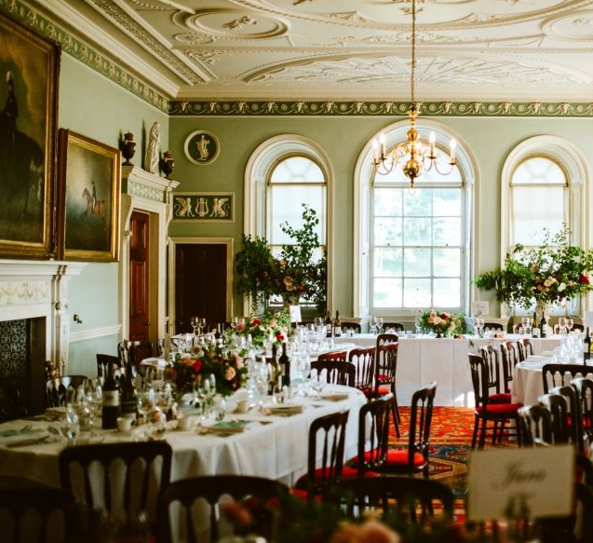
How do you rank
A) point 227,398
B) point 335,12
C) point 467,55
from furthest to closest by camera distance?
1. point 467,55
2. point 335,12
3. point 227,398

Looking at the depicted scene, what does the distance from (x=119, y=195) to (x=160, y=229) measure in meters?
1.94

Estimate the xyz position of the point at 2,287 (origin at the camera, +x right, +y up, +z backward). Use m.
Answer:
(-2.66, -0.14, -6.78)

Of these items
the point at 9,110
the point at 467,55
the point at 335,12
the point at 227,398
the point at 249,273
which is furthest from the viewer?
the point at 249,273

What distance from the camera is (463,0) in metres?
7.76

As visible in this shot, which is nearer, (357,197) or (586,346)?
(586,346)

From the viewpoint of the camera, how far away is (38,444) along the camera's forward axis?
4.05 metres

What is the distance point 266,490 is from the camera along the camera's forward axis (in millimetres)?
2742

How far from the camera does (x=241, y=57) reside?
1010cm

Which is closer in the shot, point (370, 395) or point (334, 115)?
point (370, 395)

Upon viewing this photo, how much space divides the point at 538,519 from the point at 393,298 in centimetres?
945

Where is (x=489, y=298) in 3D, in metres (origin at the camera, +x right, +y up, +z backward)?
(3.04, -0.43, -11.78)

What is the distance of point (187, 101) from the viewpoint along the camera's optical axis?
11.9 m

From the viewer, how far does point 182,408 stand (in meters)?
4.85

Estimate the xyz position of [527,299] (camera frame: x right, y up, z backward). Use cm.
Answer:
(349, -42, -1131)

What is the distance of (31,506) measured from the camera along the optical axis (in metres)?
2.63

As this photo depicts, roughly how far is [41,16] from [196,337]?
3.85m

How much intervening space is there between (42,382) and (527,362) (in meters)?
4.97

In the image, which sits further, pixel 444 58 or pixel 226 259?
pixel 226 259

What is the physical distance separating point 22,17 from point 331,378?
4.59m

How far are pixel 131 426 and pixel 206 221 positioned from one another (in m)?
7.83

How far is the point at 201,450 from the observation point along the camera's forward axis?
13.2ft

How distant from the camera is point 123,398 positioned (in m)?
4.49
